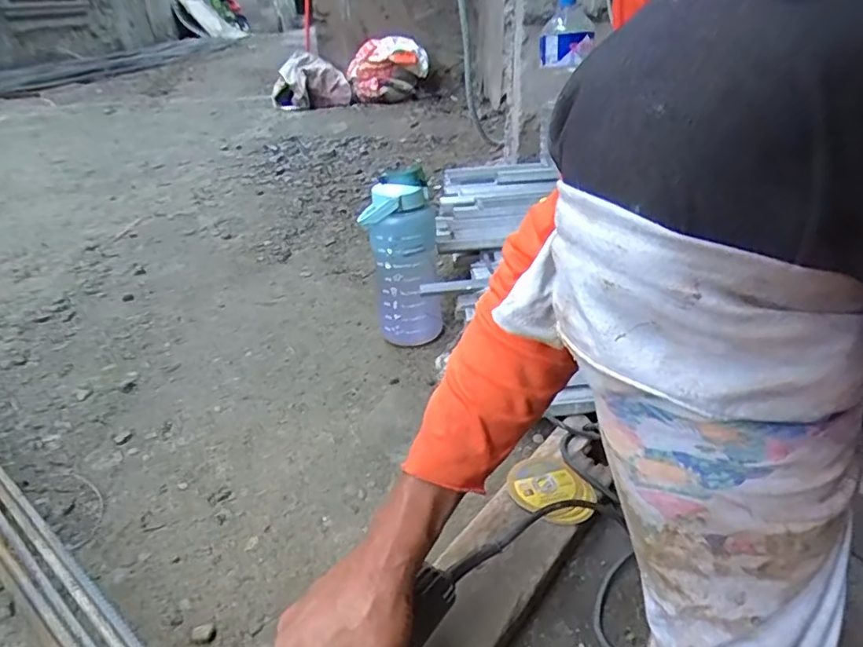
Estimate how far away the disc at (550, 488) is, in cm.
63.1
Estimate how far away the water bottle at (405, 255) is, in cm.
94.5
